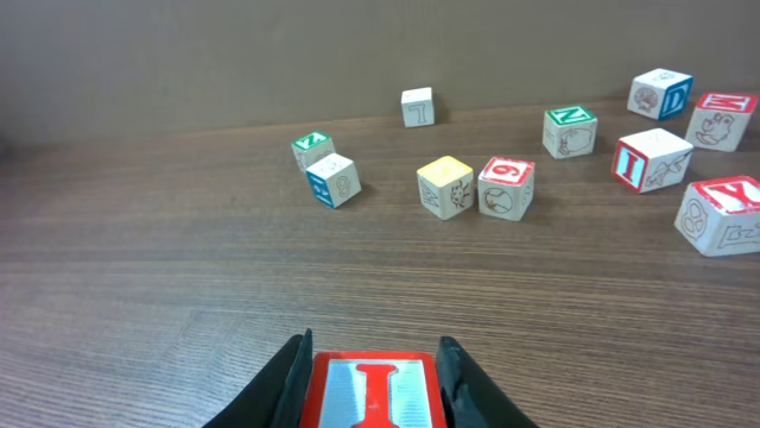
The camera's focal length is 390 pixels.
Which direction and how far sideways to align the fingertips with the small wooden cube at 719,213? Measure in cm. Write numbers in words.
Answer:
Right eighteen centimetres
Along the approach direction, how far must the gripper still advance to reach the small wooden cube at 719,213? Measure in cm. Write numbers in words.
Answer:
Eleven centimetres
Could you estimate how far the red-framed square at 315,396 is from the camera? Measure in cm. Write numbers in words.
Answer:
Eight centimetres
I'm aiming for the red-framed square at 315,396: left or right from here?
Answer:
Left
